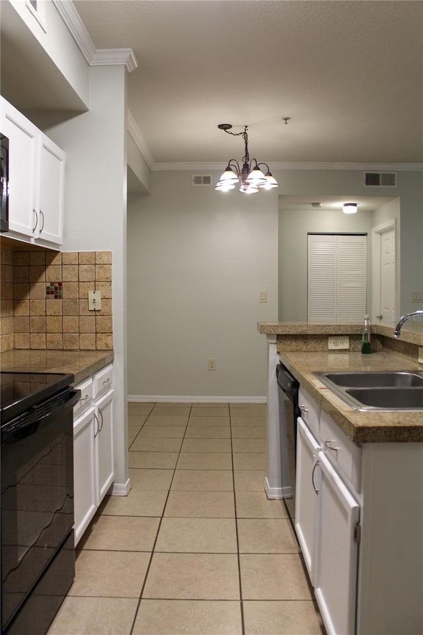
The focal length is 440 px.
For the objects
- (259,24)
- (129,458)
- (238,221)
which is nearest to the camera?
(259,24)

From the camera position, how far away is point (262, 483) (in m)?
2.83

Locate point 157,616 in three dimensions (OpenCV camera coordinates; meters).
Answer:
(-0.20, 1.12, 1.64)

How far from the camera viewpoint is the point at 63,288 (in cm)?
264

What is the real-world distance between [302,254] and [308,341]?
11.2ft

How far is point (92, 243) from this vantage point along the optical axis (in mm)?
2617

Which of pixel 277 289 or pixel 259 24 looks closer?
pixel 259 24

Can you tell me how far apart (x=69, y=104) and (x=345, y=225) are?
4234 mm

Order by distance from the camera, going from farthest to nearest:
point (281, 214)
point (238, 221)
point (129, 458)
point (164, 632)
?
point (281, 214) > point (238, 221) > point (129, 458) > point (164, 632)

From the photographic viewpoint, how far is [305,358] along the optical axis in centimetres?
229

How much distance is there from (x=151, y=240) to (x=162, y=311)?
0.79 m

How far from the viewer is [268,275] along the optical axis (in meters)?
4.82

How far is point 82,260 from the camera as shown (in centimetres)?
262

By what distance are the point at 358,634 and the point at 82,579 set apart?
119 cm

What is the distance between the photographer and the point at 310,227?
5812 mm

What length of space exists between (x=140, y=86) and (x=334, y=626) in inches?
123

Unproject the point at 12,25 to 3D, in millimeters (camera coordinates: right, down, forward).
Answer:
(-803, -1175, 1768)

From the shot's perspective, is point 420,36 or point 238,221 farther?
point 238,221

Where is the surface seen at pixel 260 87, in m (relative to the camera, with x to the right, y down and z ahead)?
(0.33, -1.58, 3.02)

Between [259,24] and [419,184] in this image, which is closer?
[259,24]

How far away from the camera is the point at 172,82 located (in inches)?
115

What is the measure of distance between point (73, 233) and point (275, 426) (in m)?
1.66

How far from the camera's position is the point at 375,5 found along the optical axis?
2174 millimetres
